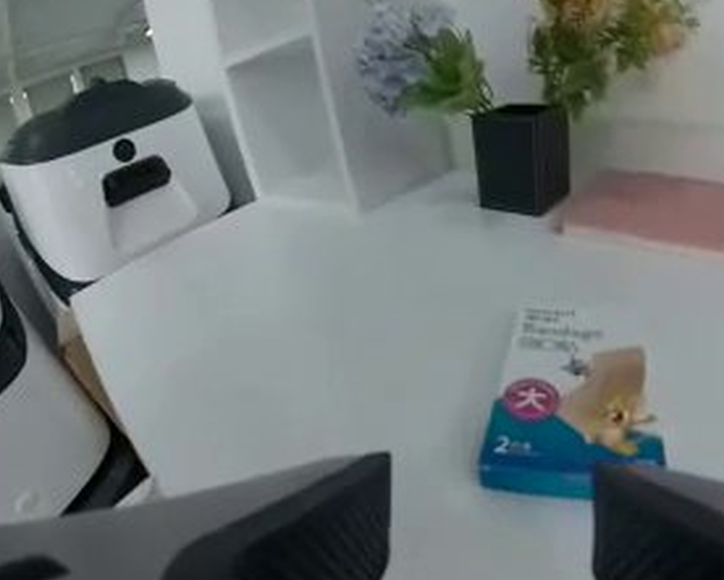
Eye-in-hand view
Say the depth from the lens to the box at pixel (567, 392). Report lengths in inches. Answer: 7.6 in
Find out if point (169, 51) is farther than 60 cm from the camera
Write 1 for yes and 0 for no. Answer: 1
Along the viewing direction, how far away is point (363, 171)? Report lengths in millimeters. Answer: 548 mm
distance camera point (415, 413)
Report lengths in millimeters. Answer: 242 mm
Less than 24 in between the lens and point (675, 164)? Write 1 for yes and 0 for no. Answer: 1
